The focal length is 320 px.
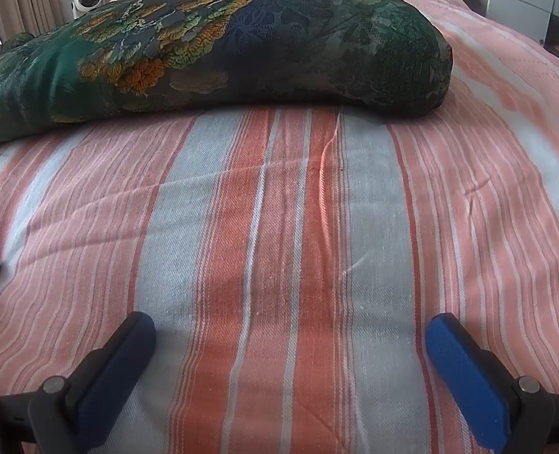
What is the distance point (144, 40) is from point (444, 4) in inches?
32.76

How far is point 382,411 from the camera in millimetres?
68

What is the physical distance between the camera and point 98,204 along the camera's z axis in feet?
0.380

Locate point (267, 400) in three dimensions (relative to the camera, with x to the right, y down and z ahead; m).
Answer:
(-0.003, 0.043, 0.072)

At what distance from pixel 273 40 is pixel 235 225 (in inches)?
3.17

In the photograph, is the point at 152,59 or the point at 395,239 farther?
the point at 152,59

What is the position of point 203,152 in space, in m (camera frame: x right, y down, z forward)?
(-0.031, -0.030, 0.127)

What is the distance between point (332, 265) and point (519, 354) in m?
0.065

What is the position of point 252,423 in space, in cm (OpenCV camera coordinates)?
(-0.7, 4.8, 6.8)

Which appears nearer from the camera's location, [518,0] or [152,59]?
[152,59]

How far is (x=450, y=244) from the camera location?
0.094 meters

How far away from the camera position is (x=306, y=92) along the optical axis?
13.7 cm

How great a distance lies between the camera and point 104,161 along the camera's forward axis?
0.443 feet

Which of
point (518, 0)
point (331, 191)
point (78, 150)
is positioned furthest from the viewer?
point (518, 0)

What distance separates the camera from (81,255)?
0.330 ft

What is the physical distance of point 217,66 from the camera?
0.417ft

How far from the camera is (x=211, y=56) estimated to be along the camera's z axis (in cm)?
12.5

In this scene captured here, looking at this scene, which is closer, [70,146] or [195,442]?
[195,442]

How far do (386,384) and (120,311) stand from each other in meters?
0.078

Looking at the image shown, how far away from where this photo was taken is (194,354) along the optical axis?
80 mm

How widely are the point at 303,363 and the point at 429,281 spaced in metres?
0.044

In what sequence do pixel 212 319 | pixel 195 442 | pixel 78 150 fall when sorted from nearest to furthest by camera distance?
pixel 195 442 < pixel 212 319 < pixel 78 150

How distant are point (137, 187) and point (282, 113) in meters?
0.071
